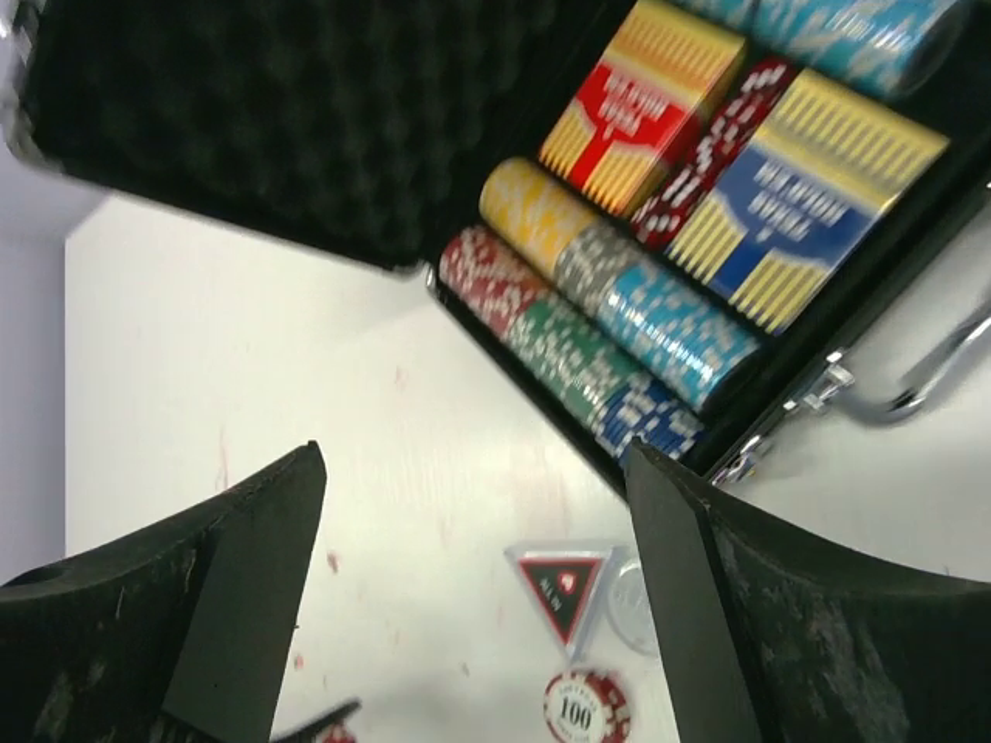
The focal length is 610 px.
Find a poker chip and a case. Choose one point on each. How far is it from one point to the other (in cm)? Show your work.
Poker chip: pixel (586, 711), depth ≈ 30.9 cm
Case: pixel (335, 127), depth ≈ 29.2 cm
Offset in the image plane ≈ 31.7 cm
Depth offset = 30.9 - 29.2 = 1.7 cm
Total distance = √(offset in the image plane² + depth offset²) = √(31.7² + 1.7²) = 31.7 cm
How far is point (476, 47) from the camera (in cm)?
30.8
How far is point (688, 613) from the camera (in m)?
0.10
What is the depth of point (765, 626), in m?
0.07
